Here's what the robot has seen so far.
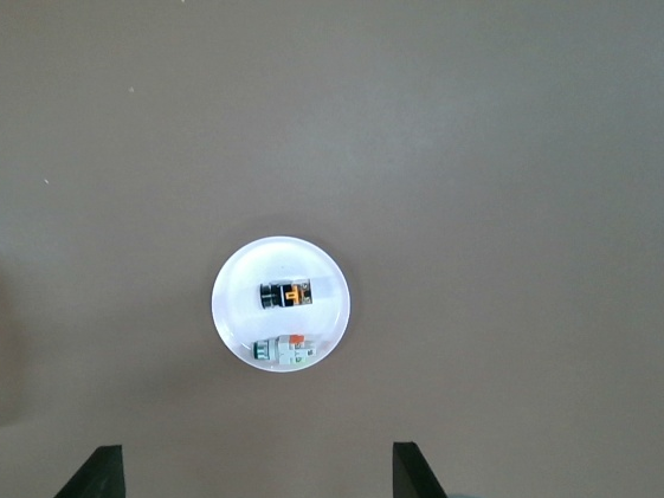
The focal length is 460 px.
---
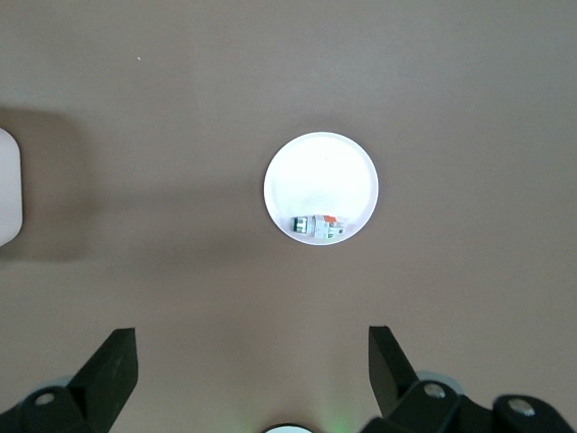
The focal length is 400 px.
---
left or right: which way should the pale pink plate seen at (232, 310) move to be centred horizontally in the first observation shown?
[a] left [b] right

b

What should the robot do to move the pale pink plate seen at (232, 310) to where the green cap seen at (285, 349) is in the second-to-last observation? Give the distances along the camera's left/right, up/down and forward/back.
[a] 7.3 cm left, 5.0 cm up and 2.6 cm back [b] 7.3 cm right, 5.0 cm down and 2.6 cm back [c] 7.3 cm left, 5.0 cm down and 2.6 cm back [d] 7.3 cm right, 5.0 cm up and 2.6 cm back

b

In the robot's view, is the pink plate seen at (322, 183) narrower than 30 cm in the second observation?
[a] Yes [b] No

a

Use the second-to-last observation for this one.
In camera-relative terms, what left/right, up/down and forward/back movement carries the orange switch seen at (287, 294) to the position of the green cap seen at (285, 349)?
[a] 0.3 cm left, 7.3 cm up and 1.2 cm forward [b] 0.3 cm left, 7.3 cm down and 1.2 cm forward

b

